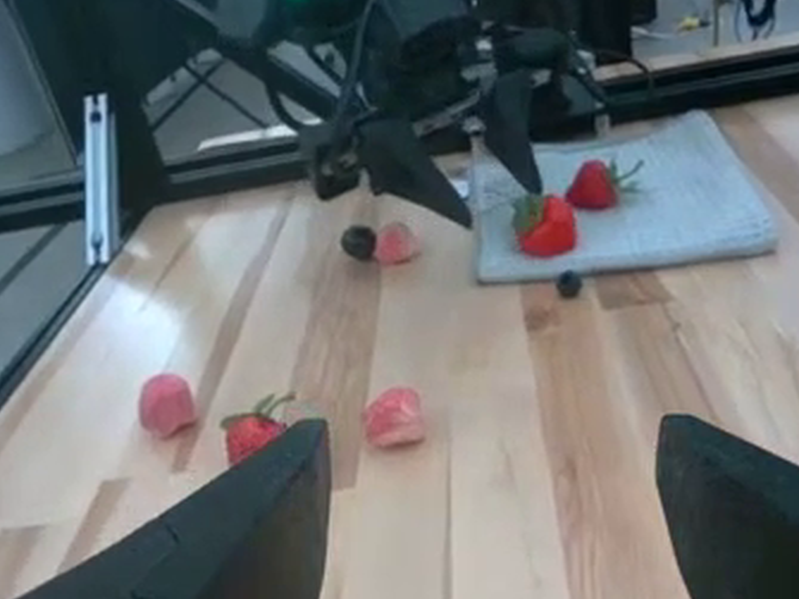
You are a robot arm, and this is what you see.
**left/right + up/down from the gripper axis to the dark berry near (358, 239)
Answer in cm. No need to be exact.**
left 5, down 9

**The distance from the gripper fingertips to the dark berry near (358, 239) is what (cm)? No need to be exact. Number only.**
43

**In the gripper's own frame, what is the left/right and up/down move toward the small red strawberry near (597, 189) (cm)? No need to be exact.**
right 11, down 5

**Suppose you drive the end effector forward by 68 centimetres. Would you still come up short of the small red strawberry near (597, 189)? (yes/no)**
no

